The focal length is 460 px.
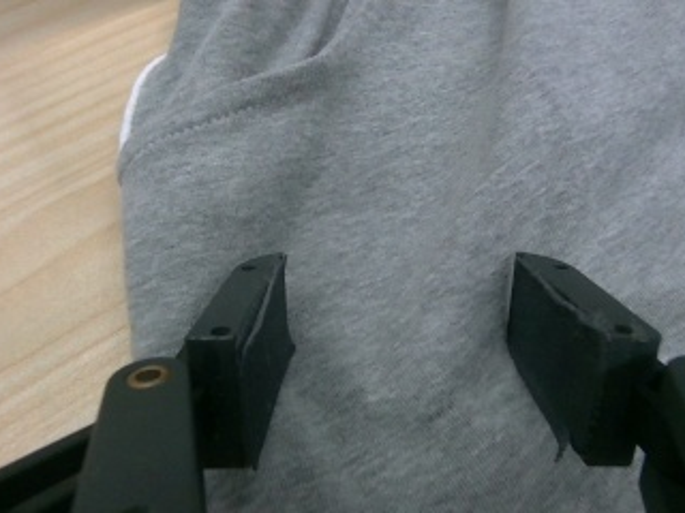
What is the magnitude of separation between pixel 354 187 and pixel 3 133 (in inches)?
4.36

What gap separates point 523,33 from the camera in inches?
5.81

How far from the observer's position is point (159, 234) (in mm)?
102

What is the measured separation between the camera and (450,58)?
0.148 m

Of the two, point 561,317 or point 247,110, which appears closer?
point 561,317

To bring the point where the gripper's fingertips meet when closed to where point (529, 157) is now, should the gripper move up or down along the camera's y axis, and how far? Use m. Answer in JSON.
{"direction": "up", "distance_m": 0.031}

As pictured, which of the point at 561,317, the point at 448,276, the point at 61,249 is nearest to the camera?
the point at 561,317

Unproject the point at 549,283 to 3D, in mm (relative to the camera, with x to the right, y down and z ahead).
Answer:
(36, 5, 80)

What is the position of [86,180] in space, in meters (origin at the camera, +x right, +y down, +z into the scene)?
(-0.073, -0.022, 0.134)

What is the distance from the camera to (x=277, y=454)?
0.082m

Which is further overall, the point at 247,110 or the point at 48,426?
the point at 247,110

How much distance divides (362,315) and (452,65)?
0.312ft

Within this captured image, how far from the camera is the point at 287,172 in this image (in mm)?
114

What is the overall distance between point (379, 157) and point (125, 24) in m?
0.114

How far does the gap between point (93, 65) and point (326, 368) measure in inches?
5.35

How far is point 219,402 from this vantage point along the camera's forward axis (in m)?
0.068

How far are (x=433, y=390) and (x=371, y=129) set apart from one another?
0.243 ft

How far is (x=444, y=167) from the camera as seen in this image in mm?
118

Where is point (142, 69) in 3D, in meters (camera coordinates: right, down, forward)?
(-0.066, -0.062, 0.154)

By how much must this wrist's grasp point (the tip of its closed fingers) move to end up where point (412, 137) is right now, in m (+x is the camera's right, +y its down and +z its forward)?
(0.004, -0.039, 0.015)

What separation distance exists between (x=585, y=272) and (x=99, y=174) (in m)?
0.130

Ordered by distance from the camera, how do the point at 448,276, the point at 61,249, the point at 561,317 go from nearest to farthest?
the point at 561,317, the point at 448,276, the point at 61,249

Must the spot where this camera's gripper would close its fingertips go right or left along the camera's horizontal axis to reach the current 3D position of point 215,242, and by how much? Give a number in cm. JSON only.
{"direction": "left", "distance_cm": 4.3}

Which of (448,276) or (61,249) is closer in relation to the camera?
(448,276)

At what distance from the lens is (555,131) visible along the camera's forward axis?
118 millimetres

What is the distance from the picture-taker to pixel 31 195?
13.2 cm

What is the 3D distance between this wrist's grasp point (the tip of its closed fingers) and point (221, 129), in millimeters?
62
